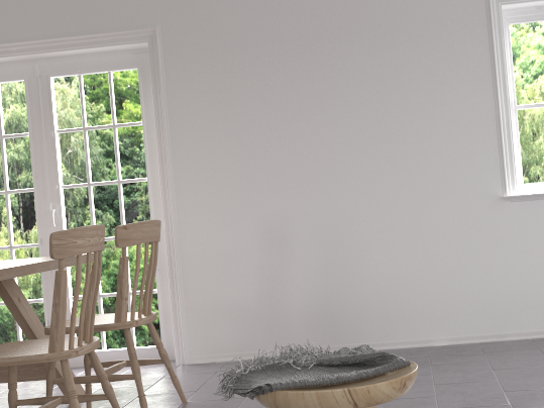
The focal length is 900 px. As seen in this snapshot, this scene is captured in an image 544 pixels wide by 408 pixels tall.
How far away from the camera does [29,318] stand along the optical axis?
454 centimetres

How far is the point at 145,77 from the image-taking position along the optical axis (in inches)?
228

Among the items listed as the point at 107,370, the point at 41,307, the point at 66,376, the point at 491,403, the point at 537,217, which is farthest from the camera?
the point at 41,307

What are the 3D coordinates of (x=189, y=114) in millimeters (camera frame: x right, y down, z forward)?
(-505, -549, 5540)

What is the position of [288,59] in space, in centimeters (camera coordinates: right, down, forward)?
(10, -88, 545)

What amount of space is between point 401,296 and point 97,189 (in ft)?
6.79

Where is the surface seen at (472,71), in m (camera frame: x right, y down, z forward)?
(1.20, -0.79, 5.29)

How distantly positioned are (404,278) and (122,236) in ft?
6.61

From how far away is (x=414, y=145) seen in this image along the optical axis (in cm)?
534

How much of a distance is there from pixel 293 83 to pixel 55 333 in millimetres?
2648

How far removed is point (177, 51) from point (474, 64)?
1814mm

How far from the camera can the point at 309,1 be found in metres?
5.43

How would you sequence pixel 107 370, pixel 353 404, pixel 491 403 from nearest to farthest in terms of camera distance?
pixel 353 404 < pixel 491 403 < pixel 107 370

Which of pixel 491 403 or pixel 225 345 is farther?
pixel 225 345

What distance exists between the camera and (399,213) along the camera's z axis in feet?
17.6

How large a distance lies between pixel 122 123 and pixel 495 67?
237 centimetres

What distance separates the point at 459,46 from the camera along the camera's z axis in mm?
5297

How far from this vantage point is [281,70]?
17.9 ft

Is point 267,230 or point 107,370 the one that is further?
point 267,230

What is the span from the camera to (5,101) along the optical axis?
5.93m

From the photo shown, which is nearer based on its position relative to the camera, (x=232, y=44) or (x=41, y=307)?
(x=232, y=44)

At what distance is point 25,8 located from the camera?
18.7 ft

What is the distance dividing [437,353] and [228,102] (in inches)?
77.1
